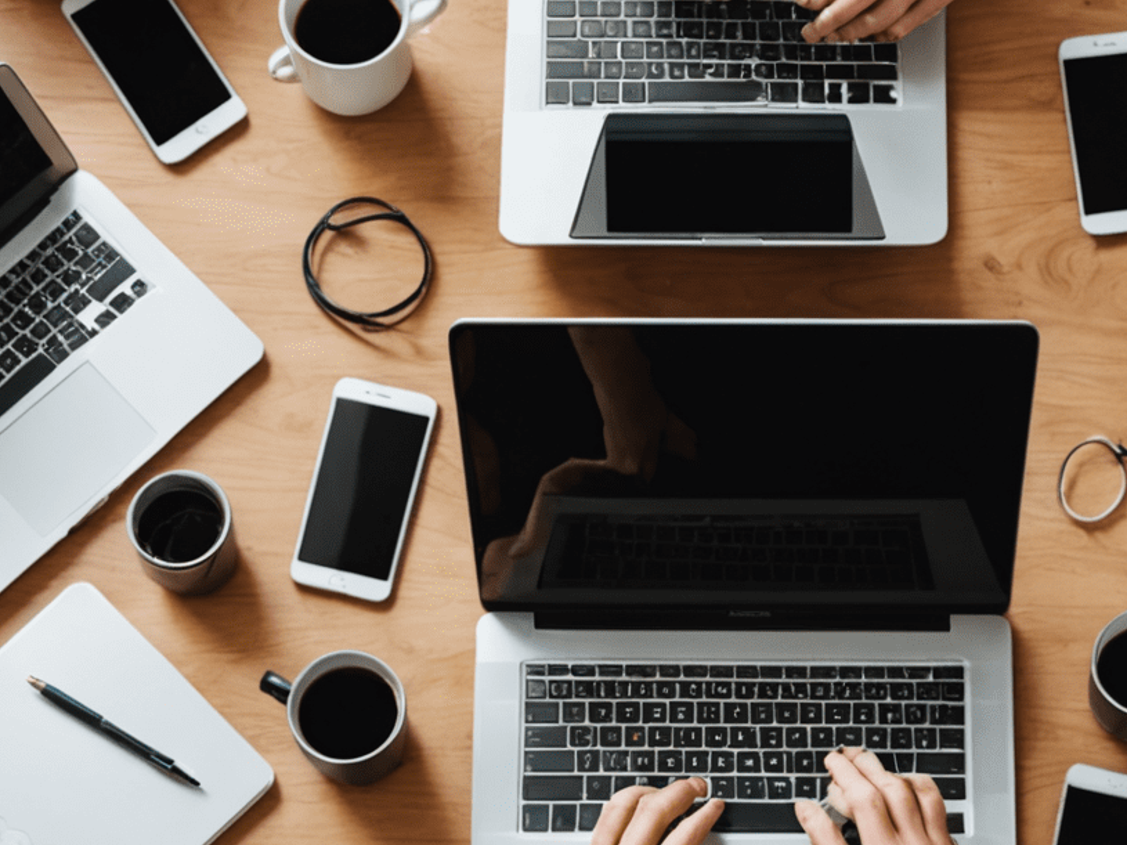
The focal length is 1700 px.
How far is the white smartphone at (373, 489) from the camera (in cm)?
149.7
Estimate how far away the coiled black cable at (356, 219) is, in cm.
156.8
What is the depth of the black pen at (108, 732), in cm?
142.8
